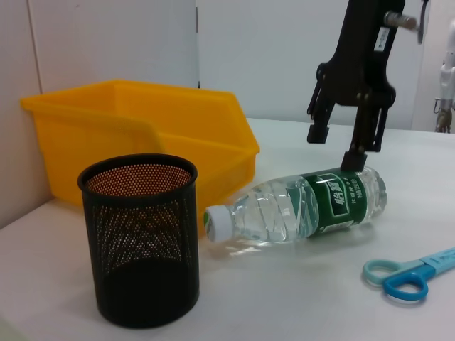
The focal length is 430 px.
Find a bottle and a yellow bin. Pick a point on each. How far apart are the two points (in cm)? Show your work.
Bottle: at (288, 209), depth ≈ 39.5 cm
Yellow bin: at (89, 124), depth ≈ 42.4 cm
Difference across the image ≈ 20.6 cm
Depth difference = 42.4 − 39.5 = 2.9 cm
Straight-line distance = √(difference across the image² + depth difference²) = √(20.6² + 2.9²) = 20.8 cm
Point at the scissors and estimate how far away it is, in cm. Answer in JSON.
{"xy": [416, 271], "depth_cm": 35.5}
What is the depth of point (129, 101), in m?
0.552
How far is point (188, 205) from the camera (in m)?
0.302
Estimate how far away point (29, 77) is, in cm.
46.8
